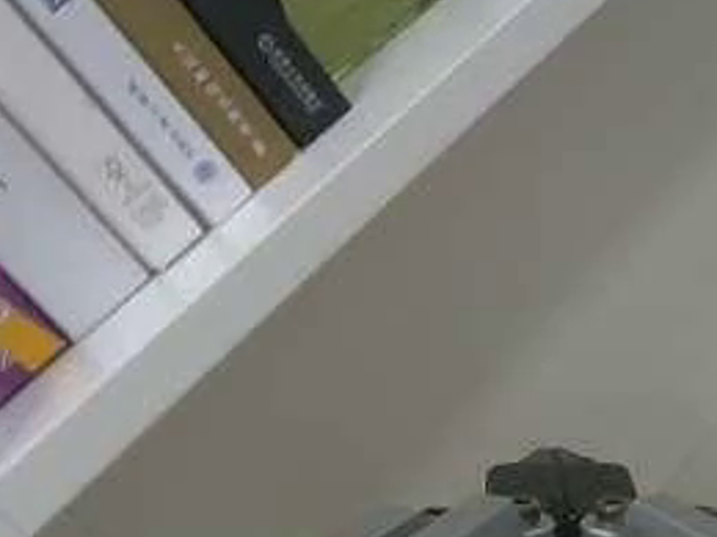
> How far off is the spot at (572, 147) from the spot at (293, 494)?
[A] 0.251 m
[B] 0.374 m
A
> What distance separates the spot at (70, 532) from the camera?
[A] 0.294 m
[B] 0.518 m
B
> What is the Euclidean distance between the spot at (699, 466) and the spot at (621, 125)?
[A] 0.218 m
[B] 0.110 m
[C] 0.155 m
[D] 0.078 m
A
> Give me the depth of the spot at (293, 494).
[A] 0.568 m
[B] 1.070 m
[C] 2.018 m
A
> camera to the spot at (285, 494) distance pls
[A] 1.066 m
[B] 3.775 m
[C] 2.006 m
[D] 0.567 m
D
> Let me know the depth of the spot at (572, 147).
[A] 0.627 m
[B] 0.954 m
A
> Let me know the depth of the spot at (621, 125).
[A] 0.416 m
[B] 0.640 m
B
